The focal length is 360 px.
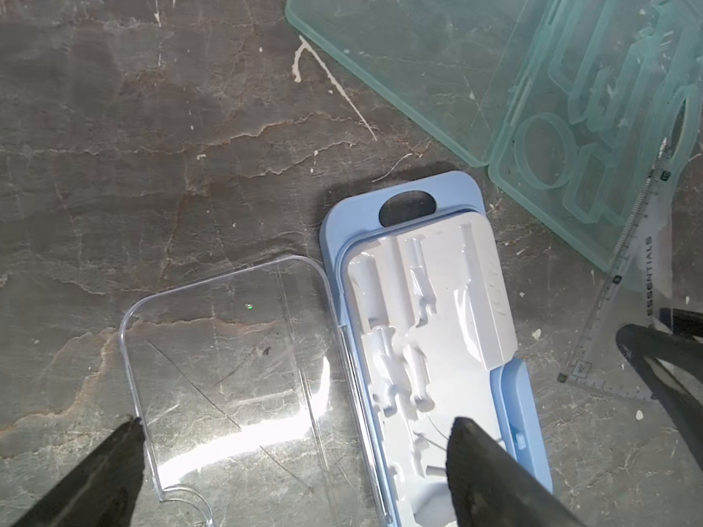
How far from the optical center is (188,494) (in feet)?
0.57

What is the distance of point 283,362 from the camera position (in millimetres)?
193

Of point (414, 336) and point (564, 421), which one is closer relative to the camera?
point (414, 336)

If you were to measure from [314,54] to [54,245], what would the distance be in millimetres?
163

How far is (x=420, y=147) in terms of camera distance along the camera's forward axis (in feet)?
0.76

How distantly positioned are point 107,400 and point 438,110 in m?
0.24

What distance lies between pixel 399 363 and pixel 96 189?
0.17 m

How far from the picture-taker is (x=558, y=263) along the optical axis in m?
0.28

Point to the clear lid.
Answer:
(228, 357)

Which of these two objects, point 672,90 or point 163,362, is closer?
point 163,362

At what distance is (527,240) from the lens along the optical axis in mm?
266

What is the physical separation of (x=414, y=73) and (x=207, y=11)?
0.414 feet

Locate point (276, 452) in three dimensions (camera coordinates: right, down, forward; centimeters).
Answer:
(-4.0, 9.2, 19.2)

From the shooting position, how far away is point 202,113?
175mm

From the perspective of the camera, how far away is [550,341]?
273 mm

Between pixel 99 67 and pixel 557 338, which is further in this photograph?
pixel 557 338

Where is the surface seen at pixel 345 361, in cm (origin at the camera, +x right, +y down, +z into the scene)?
(-0.5, 4.8, 19.9)

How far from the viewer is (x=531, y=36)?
267 millimetres
